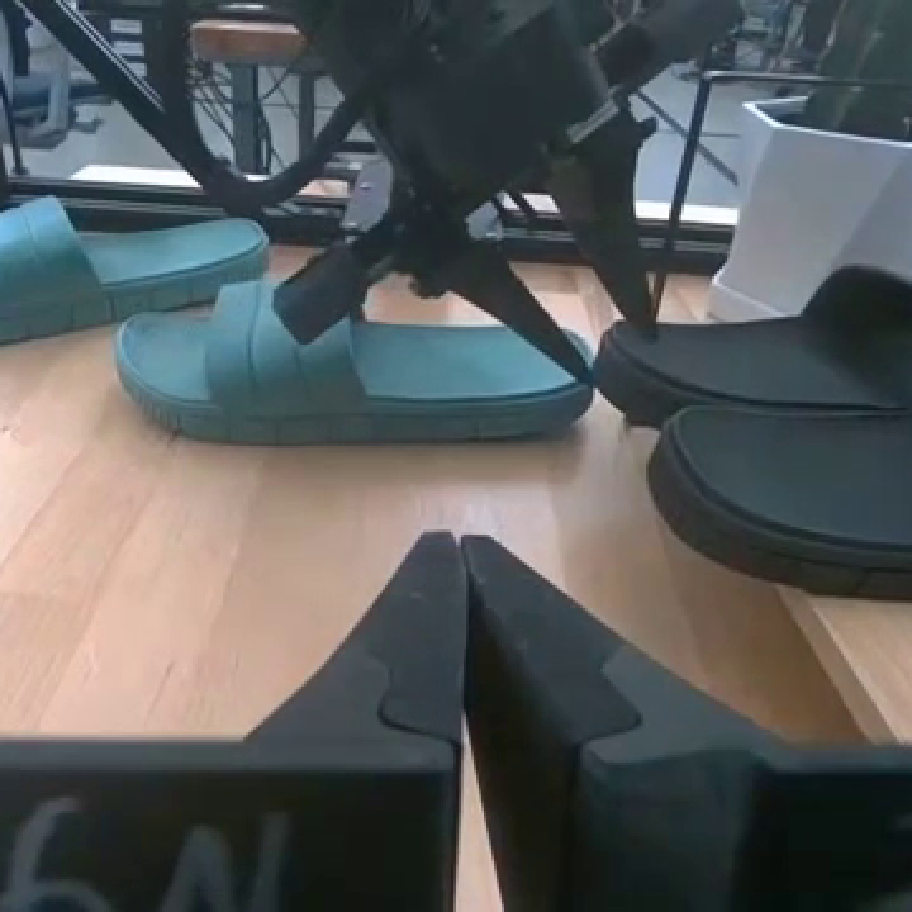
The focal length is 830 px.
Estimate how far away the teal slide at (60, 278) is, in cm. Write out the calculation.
Real span ≈ 8.5 cm
Opposite edges: (43, 198), (71, 329)
Span in the image = sqrt((71 - 43)^2 + (329 - 198)^2) = 134 px
Distance from the camera = focal length * real span / span in the image = 830 * 8.5 / 134 = 52.6 cm
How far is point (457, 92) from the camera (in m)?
0.254
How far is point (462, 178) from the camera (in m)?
0.273
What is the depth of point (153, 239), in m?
0.566
